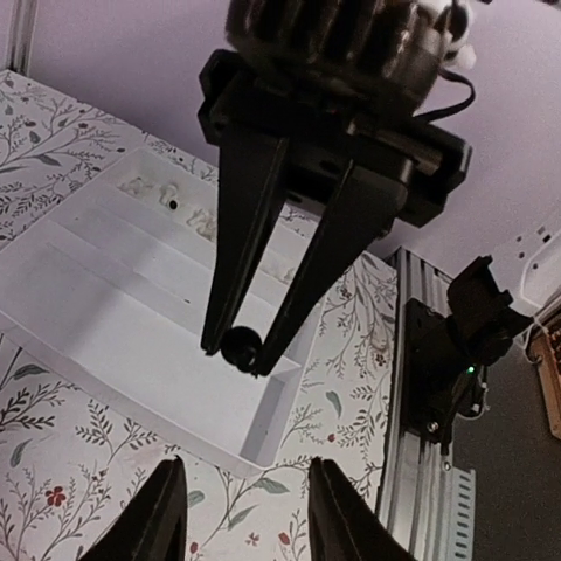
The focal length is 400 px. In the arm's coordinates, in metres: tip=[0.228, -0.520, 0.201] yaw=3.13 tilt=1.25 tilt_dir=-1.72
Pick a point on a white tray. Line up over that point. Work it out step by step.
White tray: pixel (101, 289)
Where the gripper would land: (138, 539)
Error right in the image ≈ -0.065 m
Error up in the image ≈ 0.199 m
Image right, in the arm's axes = (cos(yaw), sin(yaw)) = (cos(3.13), sin(3.13)) = (-1.000, 0.012)
Image up, in the arm's axes = (-sin(yaw), cos(yaw)) = (-0.012, -1.000)
Move = error right * image right + error up * image up = -0.065 * (-1.000, 0.012) + 0.199 * (-0.012, -1.000) = (0.063, -0.200) m
Goal = tip + move = (0.228, -0.520) + (0.063, -0.200) = (0.291, -0.720) m
Length of the move = sqrt(0.063^2 + (-0.200)^2) = 0.210 m
Already lined up (within 0.02 m)? 0.210 >= 0.02, so no
